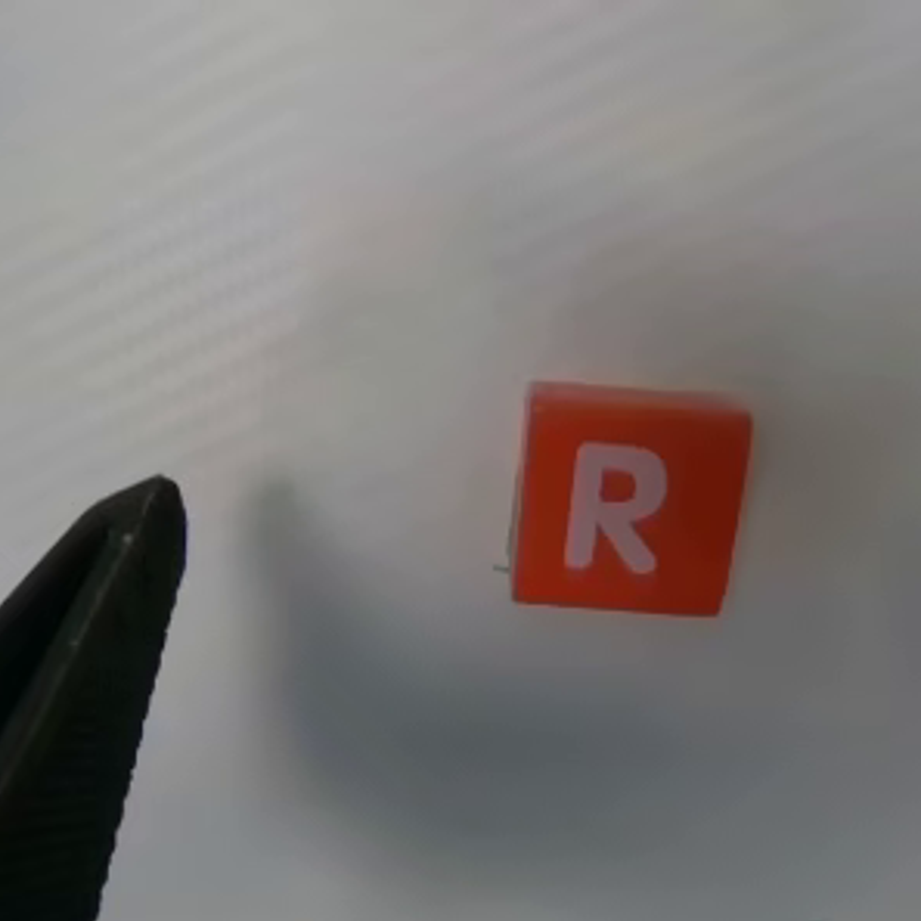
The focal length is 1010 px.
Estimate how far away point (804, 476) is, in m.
0.148
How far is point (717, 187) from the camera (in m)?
0.136
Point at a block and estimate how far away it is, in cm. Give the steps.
Position in the image: (634, 460)
Endpoints: (518, 490), (738, 509)
Size in pixels = sqrt((738 - 518)^2 + (509 - 490)^2) = 221 px
Actual size ≈ 2.9 cm
Distance = focal length * actual size / size in pixels = 1010 * 2.9 / 221 = 13.3 cm
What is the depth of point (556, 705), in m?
0.160
